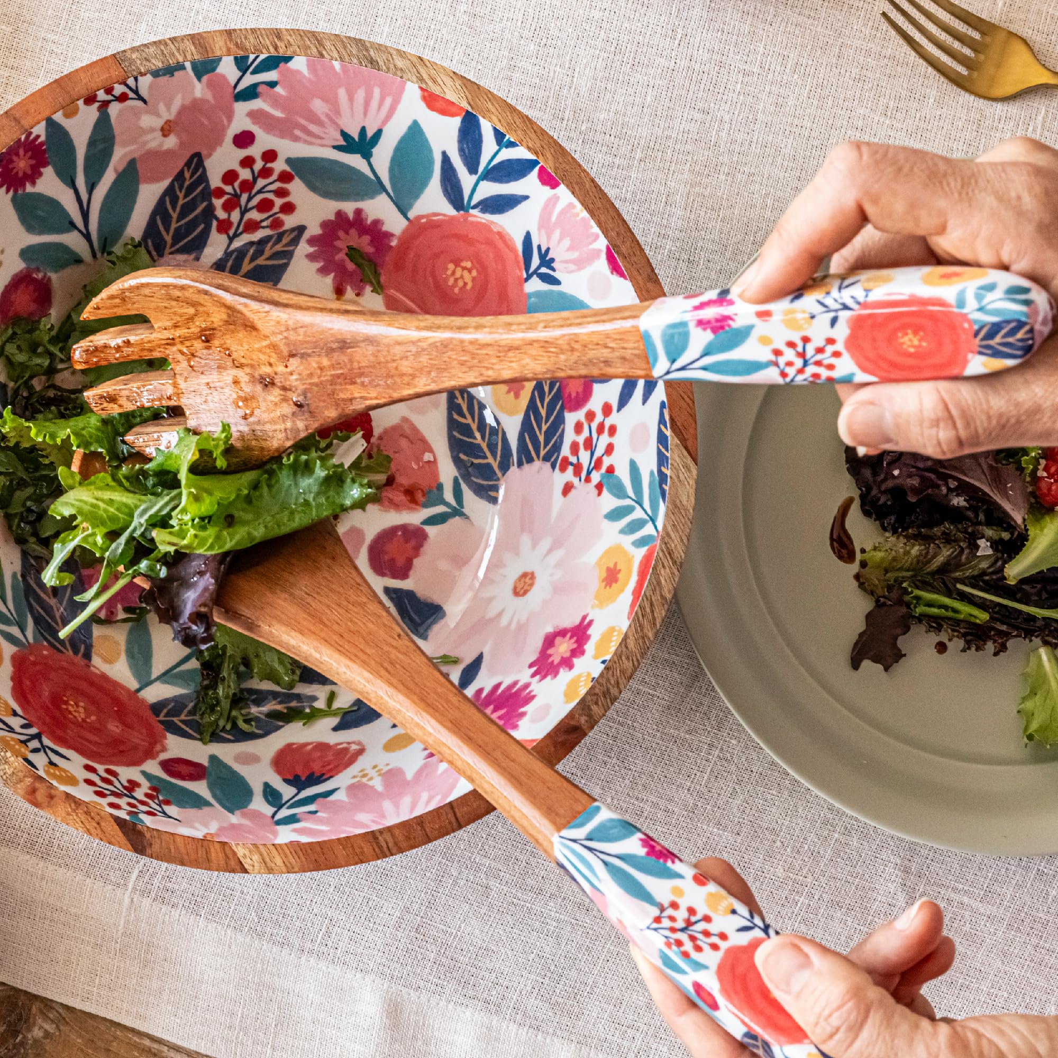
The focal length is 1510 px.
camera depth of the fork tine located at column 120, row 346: 49.8 cm
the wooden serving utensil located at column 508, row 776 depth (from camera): 45.1 cm
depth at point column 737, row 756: 58.1 cm
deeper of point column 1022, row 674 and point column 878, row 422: point column 1022, row 674
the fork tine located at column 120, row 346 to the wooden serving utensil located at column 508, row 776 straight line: 19.2 cm
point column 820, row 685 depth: 56.2 cm
